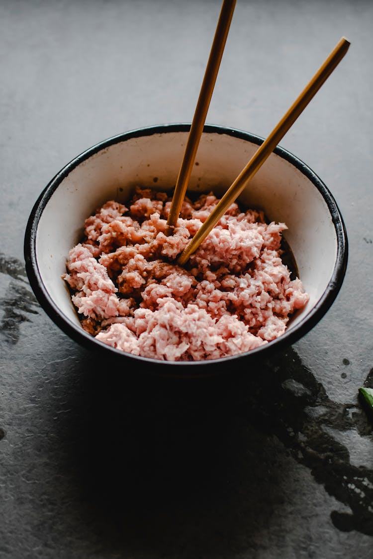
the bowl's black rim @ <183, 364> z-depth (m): 0.378
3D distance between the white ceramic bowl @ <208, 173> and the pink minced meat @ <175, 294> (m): 0.098
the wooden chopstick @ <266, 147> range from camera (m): 0.386
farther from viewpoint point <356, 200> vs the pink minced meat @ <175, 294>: point <356, 200>
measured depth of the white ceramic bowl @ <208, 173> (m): 0.481
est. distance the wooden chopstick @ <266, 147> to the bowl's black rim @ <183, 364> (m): 0.118
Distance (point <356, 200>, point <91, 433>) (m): 0.259
